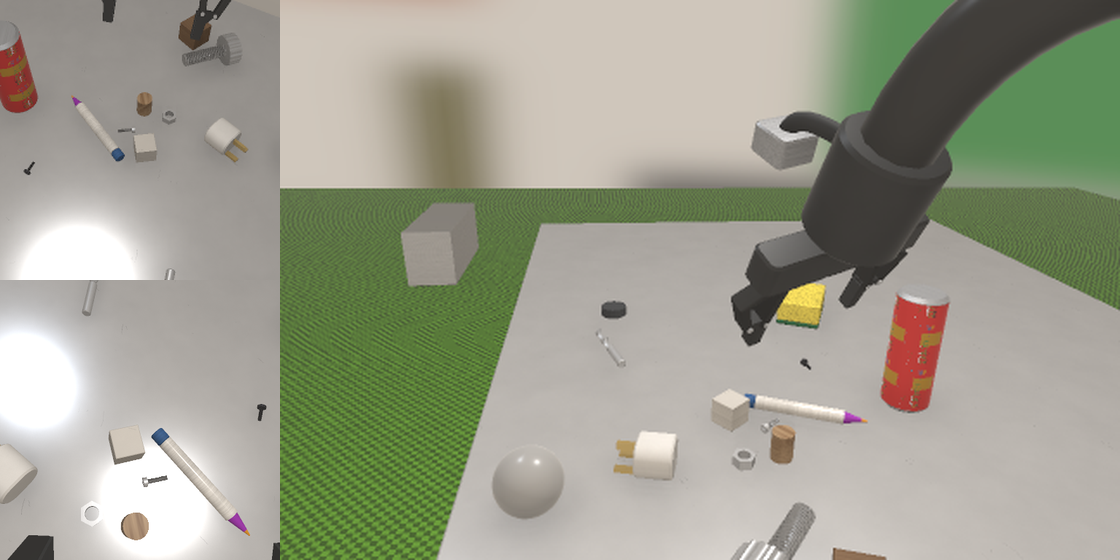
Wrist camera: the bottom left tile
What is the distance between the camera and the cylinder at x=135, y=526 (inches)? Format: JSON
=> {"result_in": 9.5}
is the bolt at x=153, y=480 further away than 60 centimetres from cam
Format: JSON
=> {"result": false}
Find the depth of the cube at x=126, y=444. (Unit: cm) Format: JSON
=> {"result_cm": 26.6}
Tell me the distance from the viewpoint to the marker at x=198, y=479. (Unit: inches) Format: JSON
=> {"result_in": 11.0}
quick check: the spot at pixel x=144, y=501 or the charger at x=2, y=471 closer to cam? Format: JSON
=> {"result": "charger at x=2, y=471"}
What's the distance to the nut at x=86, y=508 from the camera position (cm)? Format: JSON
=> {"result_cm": 25.9}
